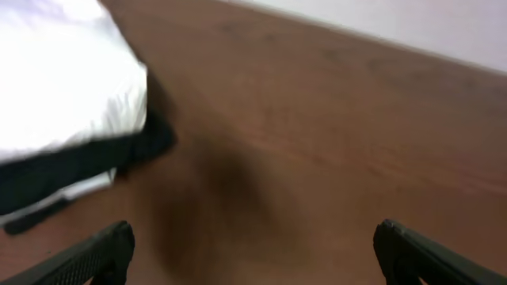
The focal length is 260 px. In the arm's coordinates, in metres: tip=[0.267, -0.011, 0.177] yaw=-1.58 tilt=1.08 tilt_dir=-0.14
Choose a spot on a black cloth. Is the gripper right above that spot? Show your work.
Black cloth: pixel (71, 161)
Going straight down, the gripper lands: below the image
Gap right in the image ≈ -0.116 m
Gap up in the image ≈ 0.068 m
Image right, in the arm's axes = (cos(yaw), sin(yaw)) = (cos(-1.58), sin(-1.58)) = (-0.009, -1.000)
Image up, in the arm's axes = (-sin(yaw), cos(yaw)) = (1.000, -0.009)
Move = gap right · image right + gap up · image up = -0.116 · (-0.009, -1.000) + 0.068 · (1.000, -0.009) = (0.069, 0.115) m
New position = tip + move = (0.267, -0.011) + (0.069, 0.115) = (0.336, 0.104) m
Distance to move = √(0.069² + 0.115²) = 0.134 m
Lined up (within 0.02 m)? 0.134 ≥ 0.02, so no
